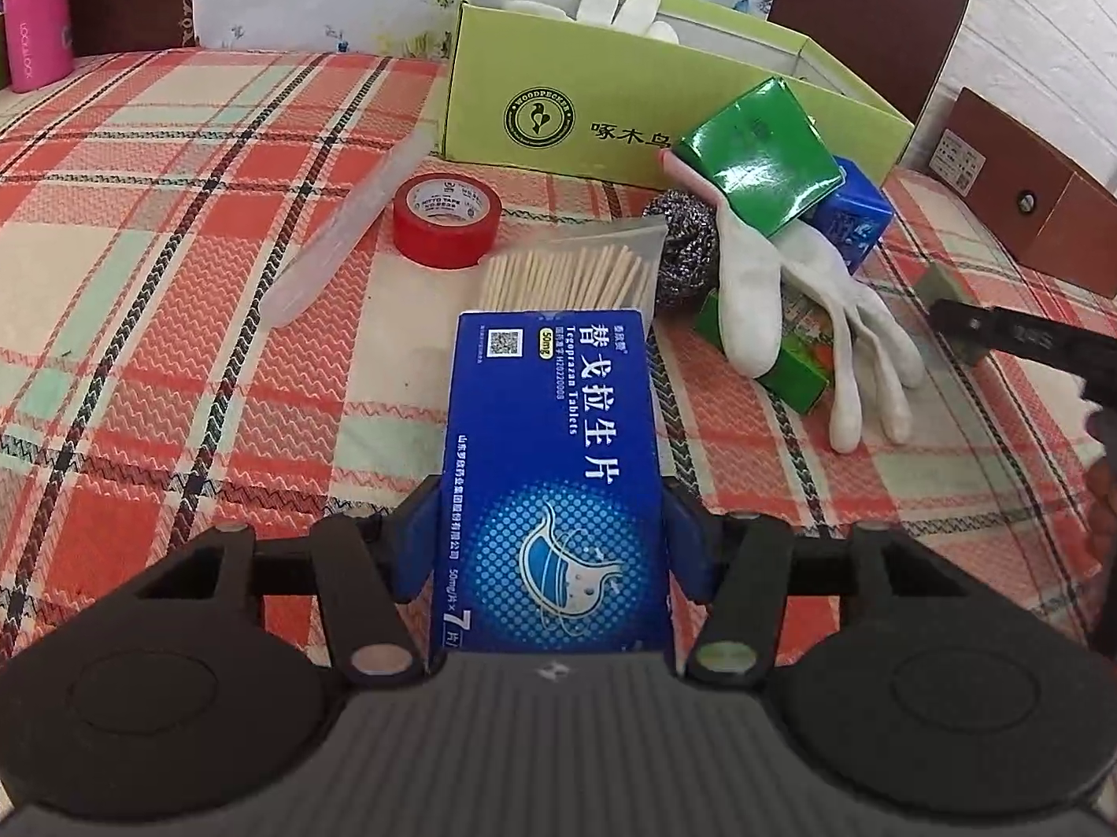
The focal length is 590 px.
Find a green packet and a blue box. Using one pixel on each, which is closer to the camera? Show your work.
Green packet: pixel (760, 149), depth ≈ 24.8 cm
Blue box: pixel (550, 558), depth ≈ 11.9 cm
Compare the depths: 11.9 < 24.8
Answer: blue box
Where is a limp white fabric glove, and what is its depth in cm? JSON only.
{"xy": [742, 259], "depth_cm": 21.1}
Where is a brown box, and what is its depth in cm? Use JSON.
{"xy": [1040, 220], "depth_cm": 39.2}
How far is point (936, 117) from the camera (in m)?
0.51
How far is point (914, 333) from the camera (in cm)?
29.7
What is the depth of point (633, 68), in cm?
26.6
